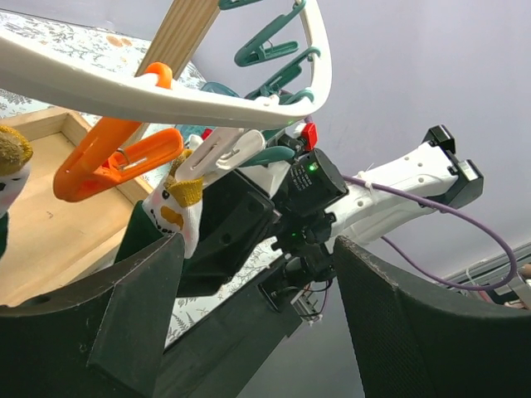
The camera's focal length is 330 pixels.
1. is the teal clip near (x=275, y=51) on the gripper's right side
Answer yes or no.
yes
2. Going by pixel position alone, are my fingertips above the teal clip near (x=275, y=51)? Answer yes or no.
no
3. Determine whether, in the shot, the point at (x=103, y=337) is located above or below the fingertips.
below
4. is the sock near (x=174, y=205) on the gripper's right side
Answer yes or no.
no
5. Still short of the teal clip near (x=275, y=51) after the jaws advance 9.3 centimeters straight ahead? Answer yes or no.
yes
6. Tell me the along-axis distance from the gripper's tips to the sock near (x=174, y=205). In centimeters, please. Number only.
5.1
